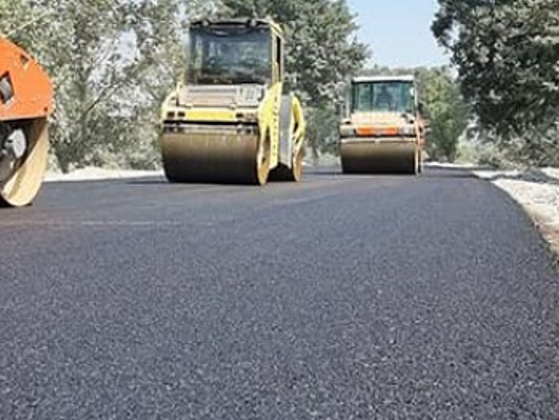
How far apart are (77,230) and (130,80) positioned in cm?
1977

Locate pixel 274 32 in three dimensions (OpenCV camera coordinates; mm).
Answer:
(-84, -2692, 13446)

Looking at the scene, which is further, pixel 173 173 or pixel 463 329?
pixel 173 173

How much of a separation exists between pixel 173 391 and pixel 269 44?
37.8ft

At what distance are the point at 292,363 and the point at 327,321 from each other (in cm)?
59

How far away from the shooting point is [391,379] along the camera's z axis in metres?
2.43

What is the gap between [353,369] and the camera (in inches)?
98.8

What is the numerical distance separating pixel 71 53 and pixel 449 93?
1862 inches

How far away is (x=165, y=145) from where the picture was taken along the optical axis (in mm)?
12845

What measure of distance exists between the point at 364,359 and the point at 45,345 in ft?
3.09

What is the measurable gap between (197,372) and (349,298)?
1.24m

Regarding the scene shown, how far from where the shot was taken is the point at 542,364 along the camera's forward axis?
2.67 metres

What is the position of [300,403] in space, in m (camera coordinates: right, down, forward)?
(0.05, 0.47, 2.17)

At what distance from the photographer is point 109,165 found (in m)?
26.4

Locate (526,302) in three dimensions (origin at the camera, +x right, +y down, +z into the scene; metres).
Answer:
(0.97, 0.36, 3.64)

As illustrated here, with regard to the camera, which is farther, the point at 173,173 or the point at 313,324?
the point at 173,173

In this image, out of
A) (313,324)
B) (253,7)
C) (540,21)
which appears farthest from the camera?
(253,7)

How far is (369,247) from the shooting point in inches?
202

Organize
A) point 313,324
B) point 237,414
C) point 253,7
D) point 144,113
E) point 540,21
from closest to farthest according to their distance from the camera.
1. point 237,414
2. point 313,324
3. point 540,21
4. point 144,113
5. point 253,7

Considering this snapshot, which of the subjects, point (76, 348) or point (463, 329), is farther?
point (463, 329)

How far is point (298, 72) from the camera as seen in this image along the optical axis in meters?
42.8

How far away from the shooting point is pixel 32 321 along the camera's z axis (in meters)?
2.91

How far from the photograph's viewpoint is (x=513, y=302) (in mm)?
3625
